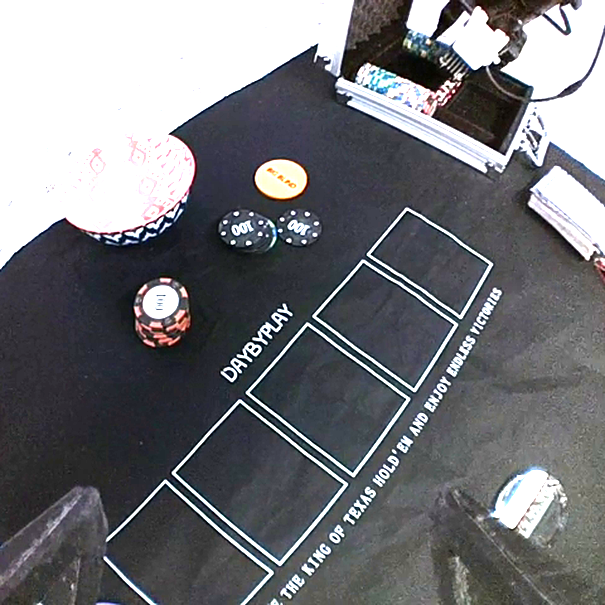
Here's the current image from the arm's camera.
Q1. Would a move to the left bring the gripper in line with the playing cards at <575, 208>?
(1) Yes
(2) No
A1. 2

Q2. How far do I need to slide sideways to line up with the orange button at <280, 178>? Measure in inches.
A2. 0.5 inches to the right

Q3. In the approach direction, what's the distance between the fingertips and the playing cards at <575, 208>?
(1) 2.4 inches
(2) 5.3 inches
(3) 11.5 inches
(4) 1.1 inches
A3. 3

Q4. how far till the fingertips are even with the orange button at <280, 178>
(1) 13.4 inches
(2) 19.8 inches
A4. 1

